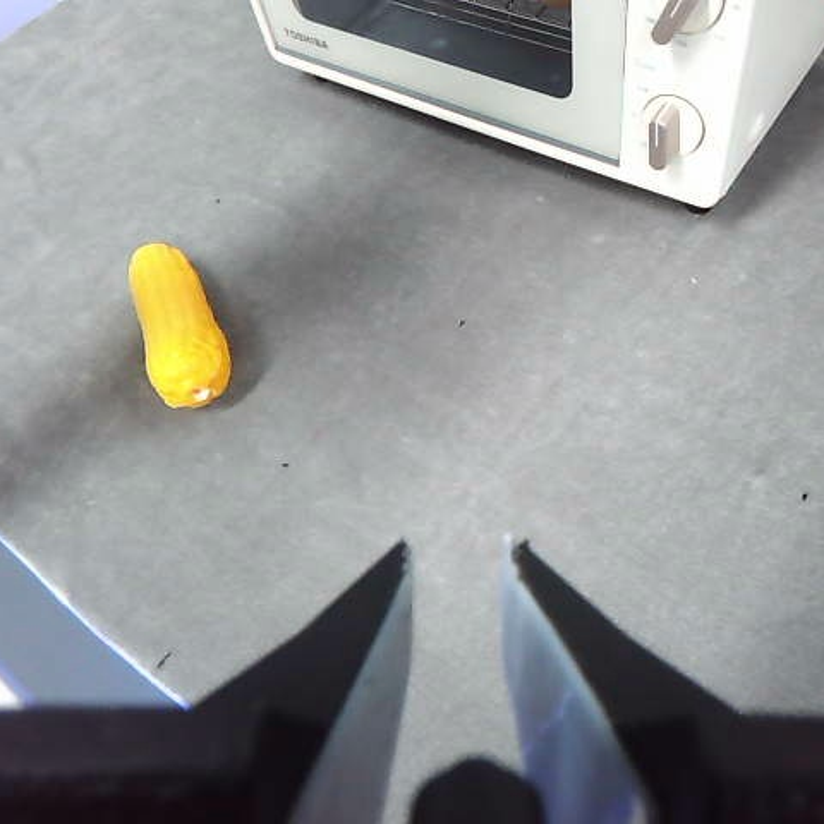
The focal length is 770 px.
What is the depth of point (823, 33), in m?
0.499
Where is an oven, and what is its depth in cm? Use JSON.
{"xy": [591, 71], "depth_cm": 43.4}
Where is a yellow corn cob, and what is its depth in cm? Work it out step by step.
Pixel: (181, 325)
Edge pixels: (141, 331), (215, 317)
Size in the image = √((215 - 141)² + (331 - 317)²) = 75 px
True size ≈ 4.2 cm
Depth = focal length · true size / size in the image = 770 · 4.2 / 75 = 43.1 cm
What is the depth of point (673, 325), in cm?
45.4
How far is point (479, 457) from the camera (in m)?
0.423
